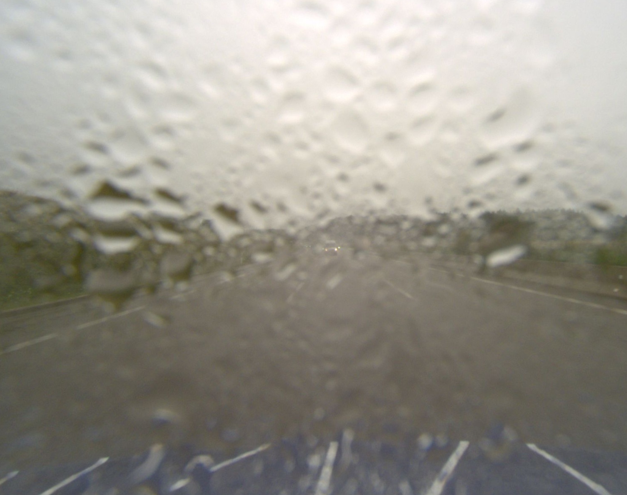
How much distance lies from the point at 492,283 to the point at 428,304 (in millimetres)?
5929

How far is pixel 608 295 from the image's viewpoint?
371 inches

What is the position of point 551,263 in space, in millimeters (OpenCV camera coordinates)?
(8305, 564, 12865)

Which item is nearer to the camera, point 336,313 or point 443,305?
point 336,313

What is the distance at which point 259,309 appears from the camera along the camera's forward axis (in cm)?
1054

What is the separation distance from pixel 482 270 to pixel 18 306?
1855cm

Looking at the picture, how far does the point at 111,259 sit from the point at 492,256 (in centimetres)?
1981

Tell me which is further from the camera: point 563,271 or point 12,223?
point 12,223

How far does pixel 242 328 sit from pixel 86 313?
215 inches

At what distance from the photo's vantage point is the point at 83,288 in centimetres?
1738

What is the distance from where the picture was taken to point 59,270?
57.2 ft

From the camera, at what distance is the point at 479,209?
9.55 ft

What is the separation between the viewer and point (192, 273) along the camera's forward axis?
24773 mm

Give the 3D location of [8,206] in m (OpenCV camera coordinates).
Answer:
(-15.20, -2.07, 20.30)

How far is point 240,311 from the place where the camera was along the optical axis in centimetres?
1040

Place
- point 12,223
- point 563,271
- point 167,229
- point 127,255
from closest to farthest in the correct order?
point 563,271 → point 12,223 → point 127,255 → point 167,229

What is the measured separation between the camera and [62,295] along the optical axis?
52.8ft

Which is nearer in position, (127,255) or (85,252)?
(85,252)

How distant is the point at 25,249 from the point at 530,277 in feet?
67.1

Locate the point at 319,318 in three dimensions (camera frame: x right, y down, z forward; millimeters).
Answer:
(174, 1608, 8638)

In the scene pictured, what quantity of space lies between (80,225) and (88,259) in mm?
5847

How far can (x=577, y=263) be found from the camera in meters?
11.6

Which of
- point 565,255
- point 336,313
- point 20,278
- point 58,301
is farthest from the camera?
point 20,278
